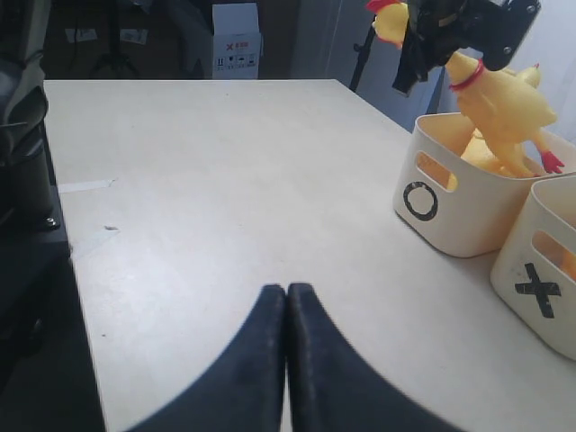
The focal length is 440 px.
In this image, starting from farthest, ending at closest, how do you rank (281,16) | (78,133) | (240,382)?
(281,16) → (78,133) → (240,382)

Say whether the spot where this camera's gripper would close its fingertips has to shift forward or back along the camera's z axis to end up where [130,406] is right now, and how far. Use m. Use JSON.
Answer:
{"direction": "forward", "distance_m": 0.256}

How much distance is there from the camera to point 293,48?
211.7 centimetres

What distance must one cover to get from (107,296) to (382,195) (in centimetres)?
44.5

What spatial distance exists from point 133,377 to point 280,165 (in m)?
0.434

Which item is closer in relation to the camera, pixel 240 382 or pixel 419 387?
pixel 240 382

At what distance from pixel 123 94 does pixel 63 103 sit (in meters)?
0.113

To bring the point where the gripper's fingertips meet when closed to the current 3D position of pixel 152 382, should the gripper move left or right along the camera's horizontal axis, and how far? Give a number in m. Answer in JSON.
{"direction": "left", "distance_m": 0.119}

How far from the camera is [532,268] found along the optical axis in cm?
52.0

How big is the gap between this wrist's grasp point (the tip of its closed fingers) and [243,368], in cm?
4.4

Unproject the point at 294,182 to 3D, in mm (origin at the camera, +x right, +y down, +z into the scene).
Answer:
(13, -24, 715)

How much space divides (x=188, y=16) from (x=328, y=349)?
77.24 inches

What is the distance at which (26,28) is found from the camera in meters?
0.380

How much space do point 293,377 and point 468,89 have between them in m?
0.548

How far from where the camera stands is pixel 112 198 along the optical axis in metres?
0.599

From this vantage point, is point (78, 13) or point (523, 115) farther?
point (78, 13)

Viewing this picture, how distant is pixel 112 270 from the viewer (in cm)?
49.5

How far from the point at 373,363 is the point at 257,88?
0.724m

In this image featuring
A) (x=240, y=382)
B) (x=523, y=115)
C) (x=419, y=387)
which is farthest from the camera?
(x=523, y=115)

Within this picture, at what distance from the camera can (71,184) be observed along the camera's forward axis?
610 millimetres

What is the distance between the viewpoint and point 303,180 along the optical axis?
2.379 ft

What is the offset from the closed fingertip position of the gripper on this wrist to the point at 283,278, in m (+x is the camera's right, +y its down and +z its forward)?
(-0.003, 0.066, 0.410)

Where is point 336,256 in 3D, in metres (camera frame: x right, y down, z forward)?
(0.065, 0.078, 0.583)

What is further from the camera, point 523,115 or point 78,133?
point 78,133

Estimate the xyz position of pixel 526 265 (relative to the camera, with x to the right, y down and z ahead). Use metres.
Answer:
(0.282, 0.080, 0.526)

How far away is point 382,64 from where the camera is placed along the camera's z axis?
5.119 feet

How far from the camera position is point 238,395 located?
0.068 meters
